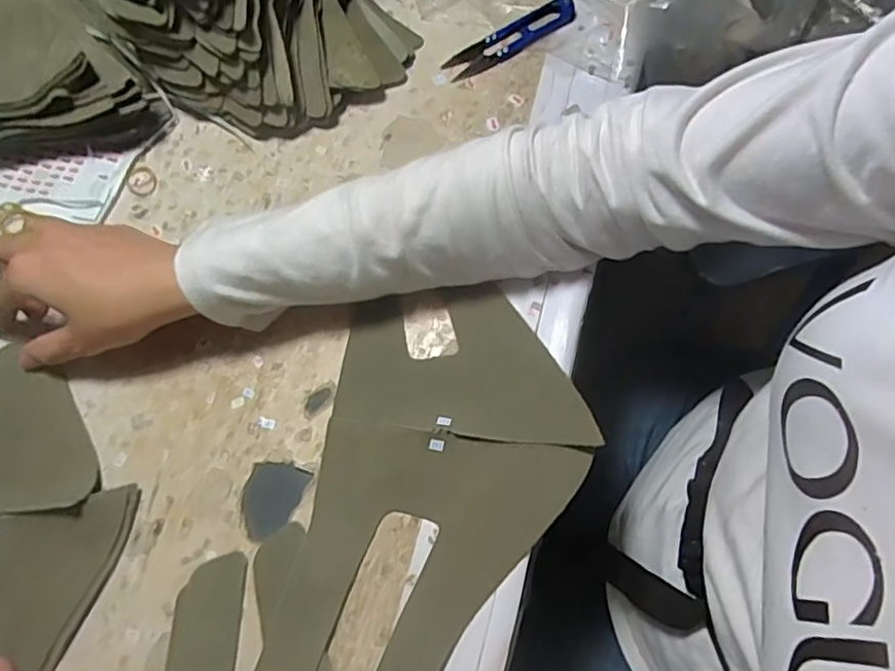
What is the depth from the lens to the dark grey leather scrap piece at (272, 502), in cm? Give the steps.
Edges: (290, 462), (251, 540)
True size across the line of sight ≈ 4.8 cm
Size in the image = sqrt((290 - 251)^2 + (540 - 462)^2) = 87 px
Focal length ≈ 600 px
Distance from the camera = focal length * true size / size in the image = 600 * 4.8 / 87 = 33.1 cm
